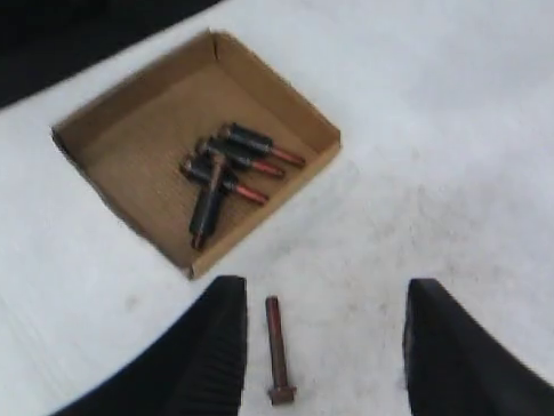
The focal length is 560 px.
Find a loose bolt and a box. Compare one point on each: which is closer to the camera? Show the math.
Loose bolt: at (275, 350), depth ≈ 38.7 cm
Box: at (143, 141), depth ≈ 45.1 cm
Depths: 38.7 < 45.1
Closer: loose bolt
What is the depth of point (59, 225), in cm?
41.1
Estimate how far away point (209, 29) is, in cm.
51.5
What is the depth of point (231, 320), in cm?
9.8
